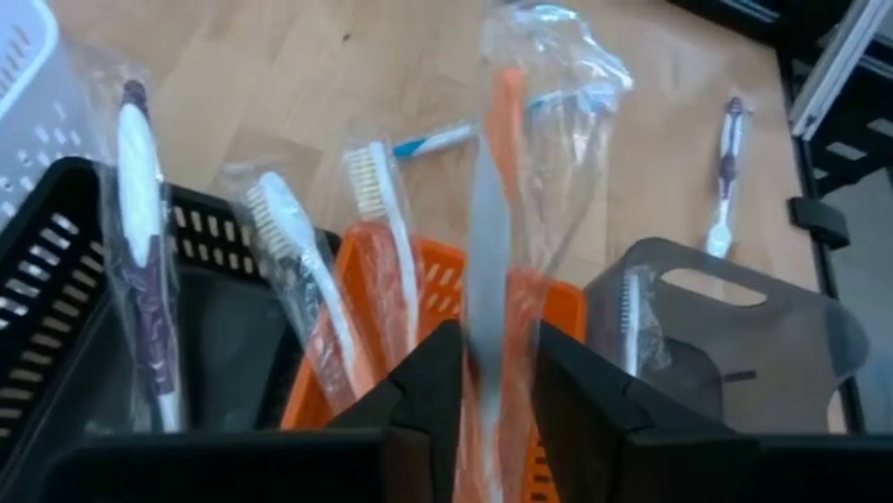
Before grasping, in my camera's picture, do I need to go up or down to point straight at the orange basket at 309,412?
Down.
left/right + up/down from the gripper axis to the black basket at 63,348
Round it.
Left: 17 centimetres; down: 5 centimetres.
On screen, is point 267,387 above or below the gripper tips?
Below.
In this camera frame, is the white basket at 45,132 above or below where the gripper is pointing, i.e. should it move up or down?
Up.
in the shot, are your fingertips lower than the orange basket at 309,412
No.
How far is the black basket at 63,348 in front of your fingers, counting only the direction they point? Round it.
About 7 centimetres.
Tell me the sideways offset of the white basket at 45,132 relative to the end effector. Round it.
Left: 15 centimetres.
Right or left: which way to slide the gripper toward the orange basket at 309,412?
Left.
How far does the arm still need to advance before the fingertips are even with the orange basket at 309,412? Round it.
About 4 centimetres.
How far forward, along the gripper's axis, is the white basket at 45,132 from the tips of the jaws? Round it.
About 7 centimetres.
